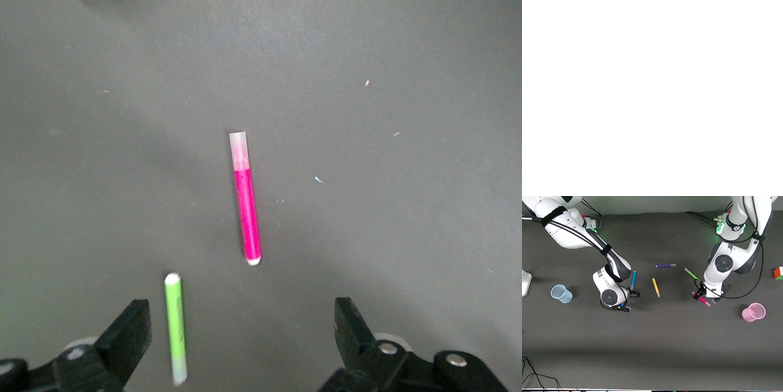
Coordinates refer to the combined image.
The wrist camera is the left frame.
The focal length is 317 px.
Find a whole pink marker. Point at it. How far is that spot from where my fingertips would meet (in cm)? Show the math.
Where the fingertips would meet: at (243, 319), depth ≈ 16.4 cm
Whole pink marker: at (245, 198), depth ≈ 30.8 cm
Forward = object depth - fingertip depth = 30.8 - 16.4 = 14.4 cm
Right of the fingertips ≈ -0.7 cm
Down from the fingertips ≈ -6.3 cm
Total distance = √(forward² + right² + down²) = √(14.4² + (-0.7)² + (-6.3)²) = 15.7 cm
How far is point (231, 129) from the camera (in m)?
0.302
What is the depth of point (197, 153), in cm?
31.0
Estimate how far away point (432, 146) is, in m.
0.293
